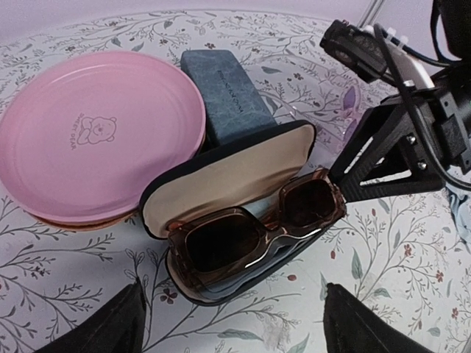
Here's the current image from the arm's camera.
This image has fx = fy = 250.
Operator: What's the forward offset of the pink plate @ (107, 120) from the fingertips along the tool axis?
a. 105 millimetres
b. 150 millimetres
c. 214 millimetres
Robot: b.
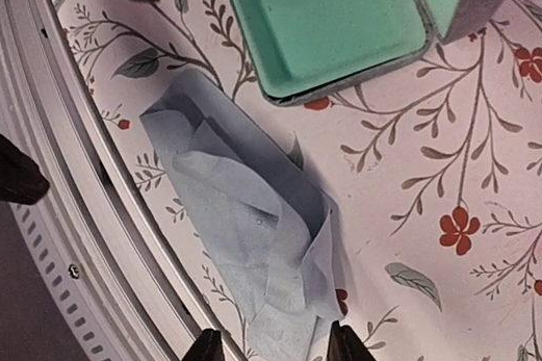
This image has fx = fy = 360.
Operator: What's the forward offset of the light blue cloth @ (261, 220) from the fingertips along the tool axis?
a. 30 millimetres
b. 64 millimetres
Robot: b.
